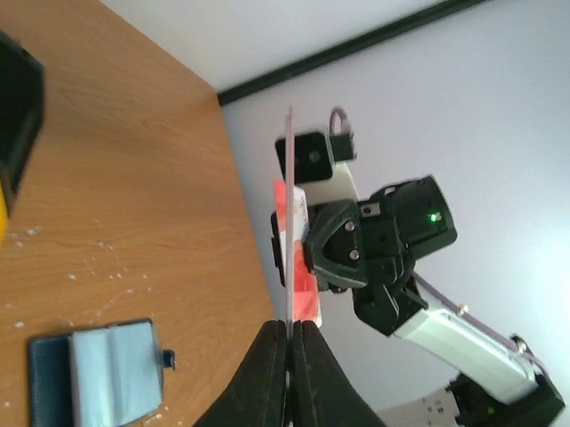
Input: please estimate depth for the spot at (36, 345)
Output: It's about 29.8 cm away.
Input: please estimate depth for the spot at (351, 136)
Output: It's about 27.6 cm away.
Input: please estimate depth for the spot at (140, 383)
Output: It's about 38.3 cm away.
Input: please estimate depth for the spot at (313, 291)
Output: It's about 20.7 cm away.
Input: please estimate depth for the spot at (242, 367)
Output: It's about 6.7 cm away.
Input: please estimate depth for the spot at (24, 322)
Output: It's about 29.9 cm away.
